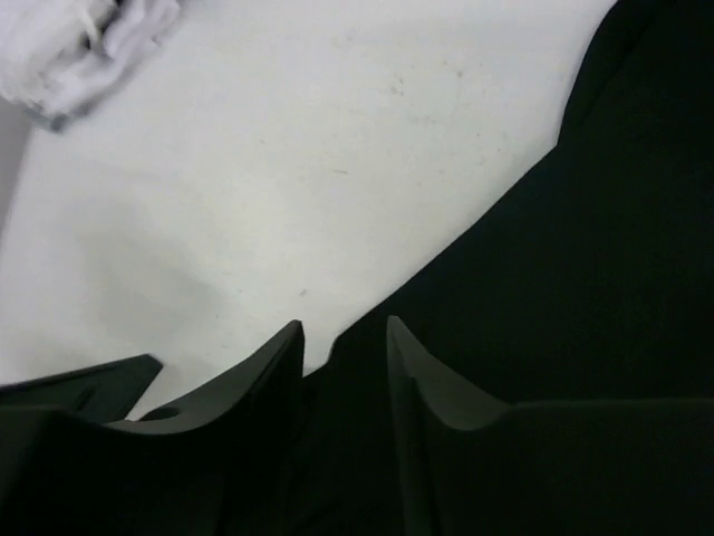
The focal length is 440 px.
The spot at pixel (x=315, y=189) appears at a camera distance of thirty-two centimetres.
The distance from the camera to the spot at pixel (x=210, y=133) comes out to thirty-eight centimetres.
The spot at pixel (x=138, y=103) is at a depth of forty-three centimetres.
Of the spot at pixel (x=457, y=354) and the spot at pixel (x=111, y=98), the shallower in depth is the spot at pixel (x=457, y=354).
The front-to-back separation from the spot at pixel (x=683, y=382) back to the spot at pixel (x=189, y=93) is twenty centimetres.
